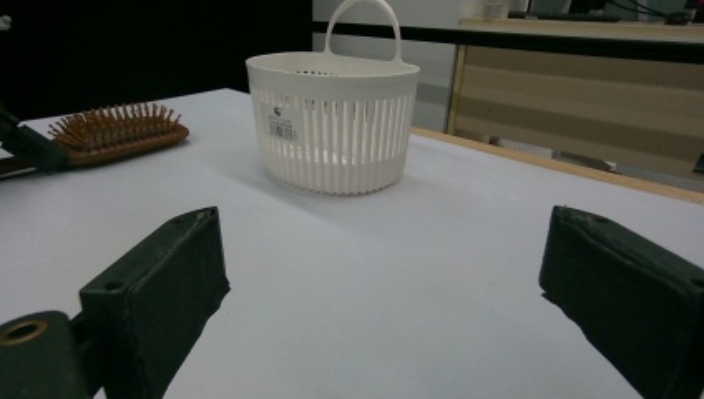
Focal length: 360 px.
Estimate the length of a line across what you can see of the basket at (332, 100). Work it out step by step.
Actual span ≈ 13.9 cm
Edges: (254, 111), (415, 88)
Span in pixels = sqrt((415 - 254)^2 + (111 - 88)^2) = 163 px
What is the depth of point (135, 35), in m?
1.275
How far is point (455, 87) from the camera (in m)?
1.444
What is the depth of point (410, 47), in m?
1.475
